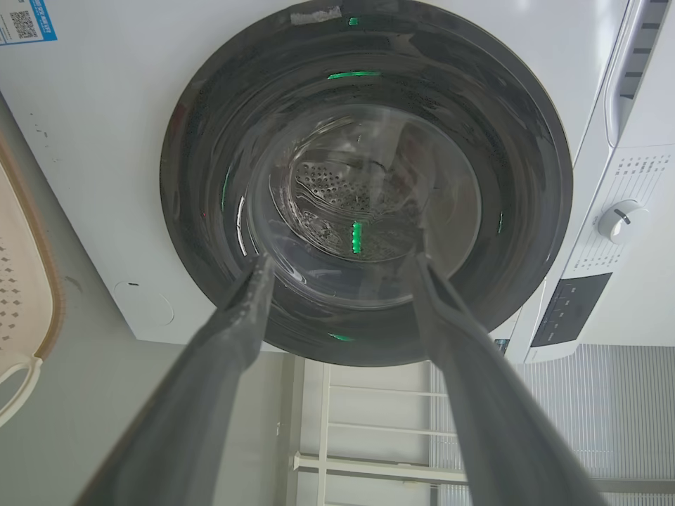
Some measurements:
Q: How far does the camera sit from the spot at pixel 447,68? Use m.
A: Maybe 0.317 m.
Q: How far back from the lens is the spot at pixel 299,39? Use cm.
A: I'd estimate 31.7 cm.
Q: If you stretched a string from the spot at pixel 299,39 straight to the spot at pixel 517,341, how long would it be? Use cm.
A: approx 54.7 cm
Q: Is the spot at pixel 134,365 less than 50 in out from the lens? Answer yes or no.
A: Yes
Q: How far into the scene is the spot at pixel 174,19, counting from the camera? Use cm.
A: 34.9 cm from the camera.
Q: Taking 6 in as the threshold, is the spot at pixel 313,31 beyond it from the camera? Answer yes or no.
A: Yes
